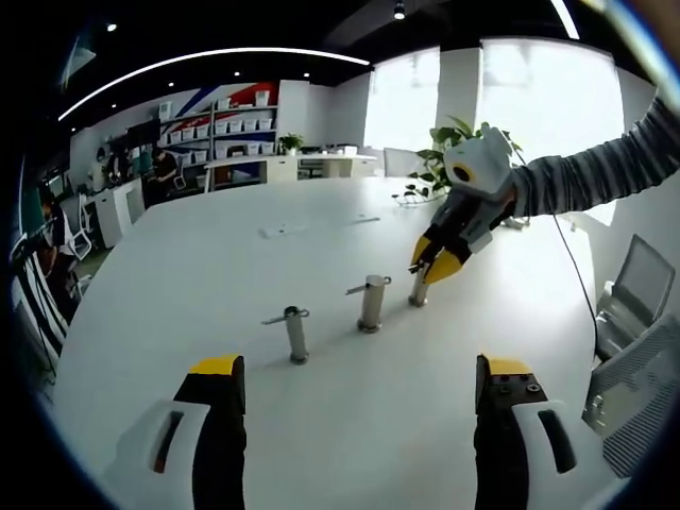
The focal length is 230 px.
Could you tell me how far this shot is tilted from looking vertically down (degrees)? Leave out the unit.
62

